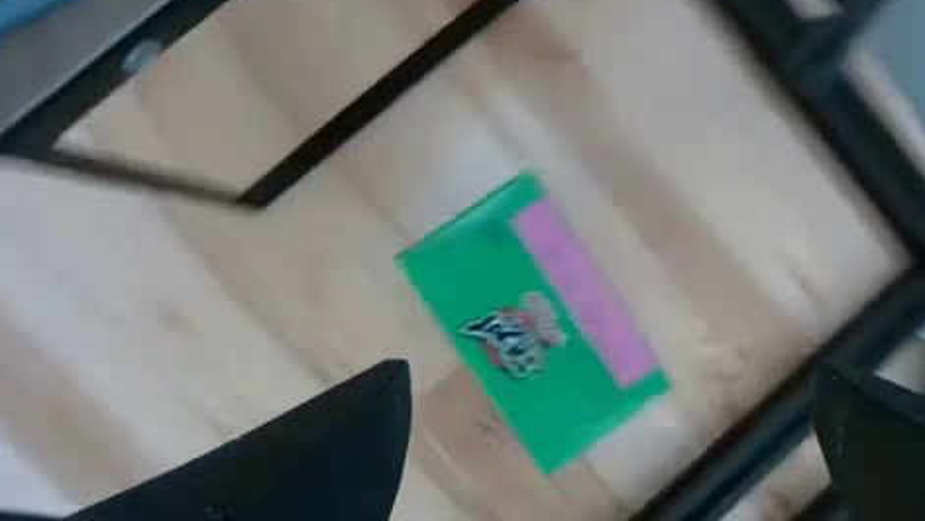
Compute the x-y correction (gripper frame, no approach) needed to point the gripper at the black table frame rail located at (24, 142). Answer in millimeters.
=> 123 mm to the left, then 37 mm up
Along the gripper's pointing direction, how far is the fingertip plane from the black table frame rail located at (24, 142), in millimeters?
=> 39 mm
